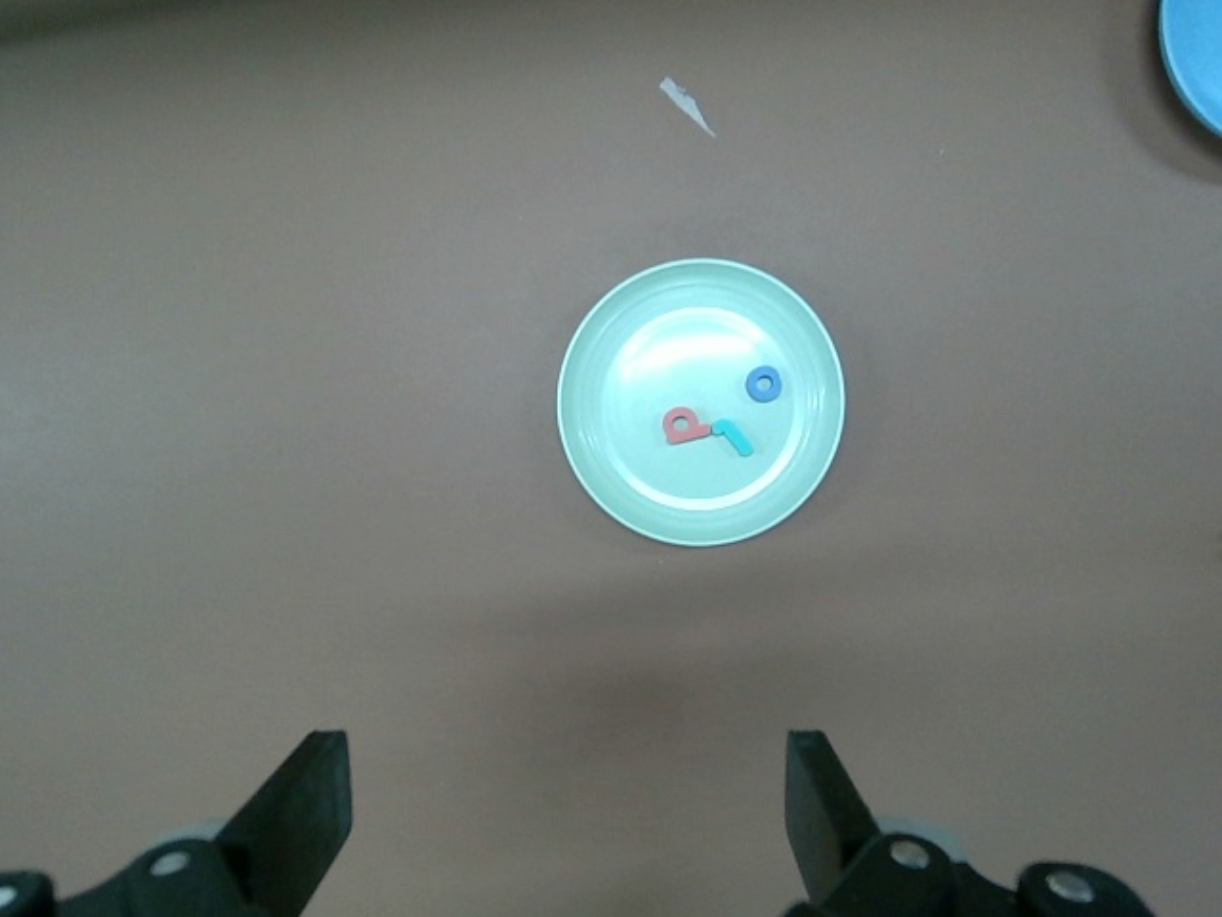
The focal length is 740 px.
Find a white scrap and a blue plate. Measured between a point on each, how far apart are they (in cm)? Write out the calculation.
White scrap: at (676, 94), depth ~ 52.7 cm
Blue plate: at (701, 381), depth ~ 53.0 cm
Difference in the image plane ~ 20.6 cm
Depth difference = 53.0 - 52.7 = 0.3 cm
Straight-line distance = sqrt(difference in the image plane**2 + depth difference**2) = sqrt(20.6**2 + 0.3**2) = 20.6 cm
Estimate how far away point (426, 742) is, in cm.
56.3
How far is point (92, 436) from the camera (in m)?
0.568
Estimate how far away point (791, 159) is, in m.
0.524
